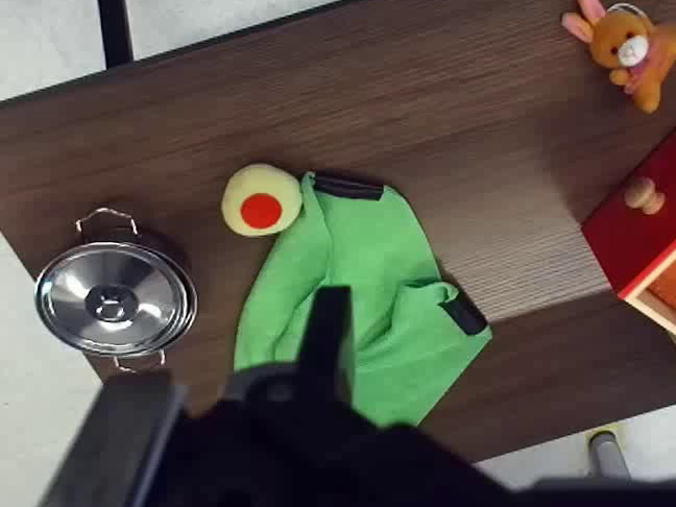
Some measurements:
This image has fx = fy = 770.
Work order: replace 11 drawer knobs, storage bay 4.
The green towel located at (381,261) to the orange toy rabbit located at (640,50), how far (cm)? 24.1 cm
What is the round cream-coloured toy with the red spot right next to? It is next to the green cloth.
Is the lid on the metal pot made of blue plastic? No, the lid is shiny silver metal.
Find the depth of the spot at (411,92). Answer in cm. 51.3 cm
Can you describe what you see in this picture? A dark wood-grain table seen from above holds a small metal pot, a green cloth, a plush egg-like toy, a toy rabbit and part of a red box with a wooden knob, with a dark gripper in the foreground.
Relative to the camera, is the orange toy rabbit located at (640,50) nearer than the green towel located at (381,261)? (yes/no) Yes
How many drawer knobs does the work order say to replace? 11 drawer knobs
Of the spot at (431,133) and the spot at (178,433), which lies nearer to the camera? The spot at (178,433)
